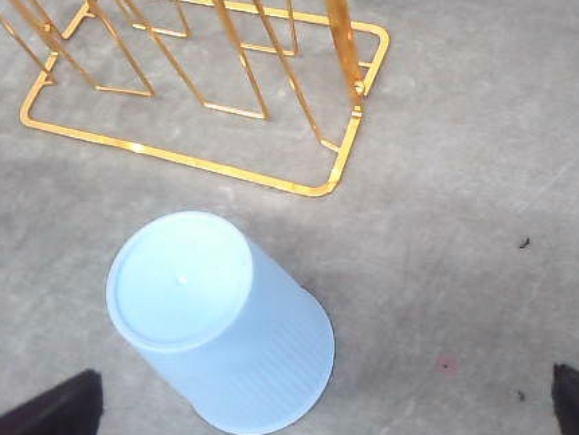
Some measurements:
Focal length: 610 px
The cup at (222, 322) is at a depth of 21.8 cm.
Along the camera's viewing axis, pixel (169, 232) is 23.8 cm out.
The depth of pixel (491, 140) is 35.0 cm.
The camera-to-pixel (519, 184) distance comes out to 33.4 cm.
